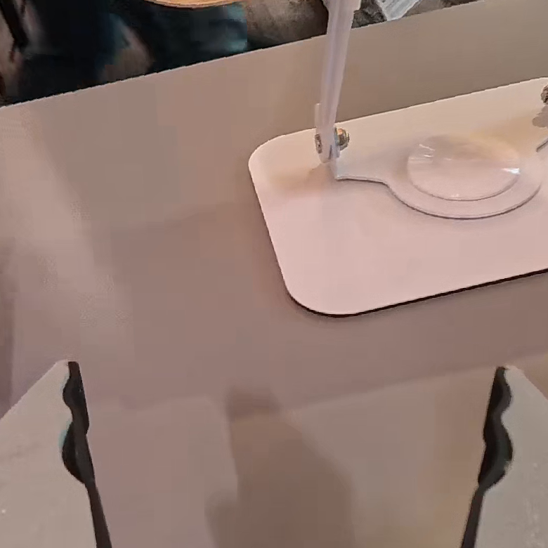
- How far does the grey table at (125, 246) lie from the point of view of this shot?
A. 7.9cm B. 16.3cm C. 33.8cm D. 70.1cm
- C.
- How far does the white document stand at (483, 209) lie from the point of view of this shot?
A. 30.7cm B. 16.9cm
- A.
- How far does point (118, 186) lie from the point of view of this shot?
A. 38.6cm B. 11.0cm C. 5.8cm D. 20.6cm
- A.
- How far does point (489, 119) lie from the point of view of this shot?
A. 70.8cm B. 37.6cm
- B.
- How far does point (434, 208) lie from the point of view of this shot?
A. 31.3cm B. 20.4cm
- A.
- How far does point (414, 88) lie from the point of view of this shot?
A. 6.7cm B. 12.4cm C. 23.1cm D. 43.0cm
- D.
